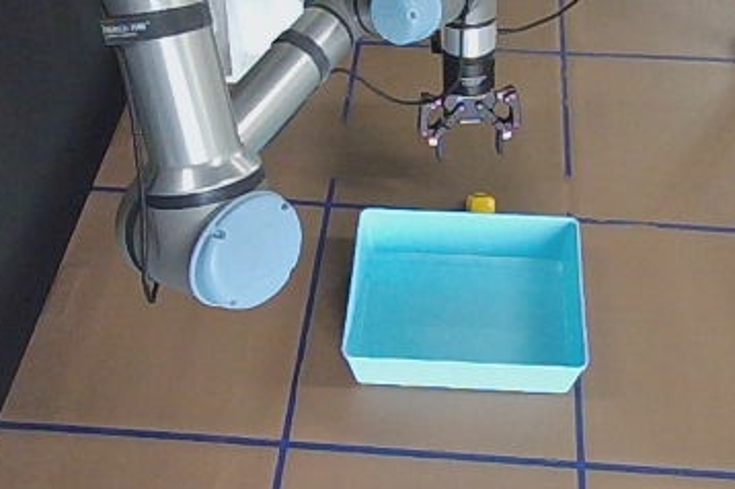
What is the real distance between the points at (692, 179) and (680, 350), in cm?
33.1
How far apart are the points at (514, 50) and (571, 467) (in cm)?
81.3
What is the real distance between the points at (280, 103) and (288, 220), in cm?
22.6
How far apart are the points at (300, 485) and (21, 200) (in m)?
0.674
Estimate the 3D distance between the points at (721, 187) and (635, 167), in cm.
14.5
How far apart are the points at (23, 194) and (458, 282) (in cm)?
72.6
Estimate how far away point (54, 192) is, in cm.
134.6
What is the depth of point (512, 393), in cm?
106.3
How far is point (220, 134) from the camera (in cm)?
69.1
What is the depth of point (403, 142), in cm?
134.0
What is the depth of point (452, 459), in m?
1.008
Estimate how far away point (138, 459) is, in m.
1.010
